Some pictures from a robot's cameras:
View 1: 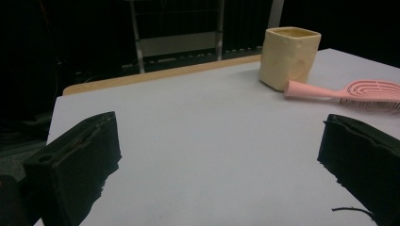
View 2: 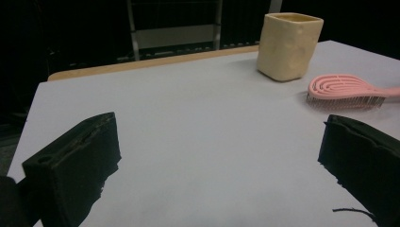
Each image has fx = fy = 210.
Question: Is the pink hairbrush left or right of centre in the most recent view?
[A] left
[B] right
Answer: B

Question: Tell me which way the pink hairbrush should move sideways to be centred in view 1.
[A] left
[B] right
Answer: A

